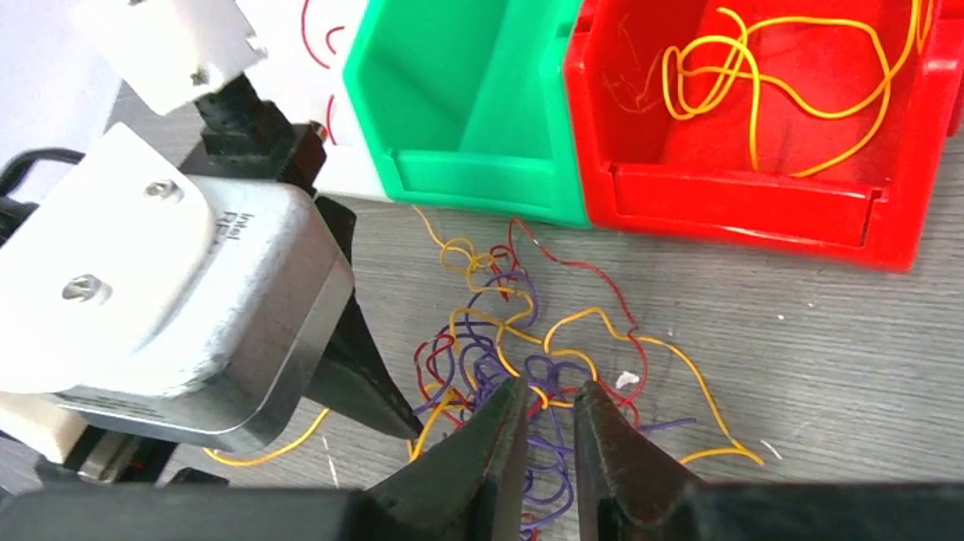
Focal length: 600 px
Input: What about the red bin at x=931, y=158, within 30 cm of the jaw tips?
Output: Yes.
Input: Is the green bin at x=464, y=92 less than 42 cm from where the fingers end?
Output: Yes.
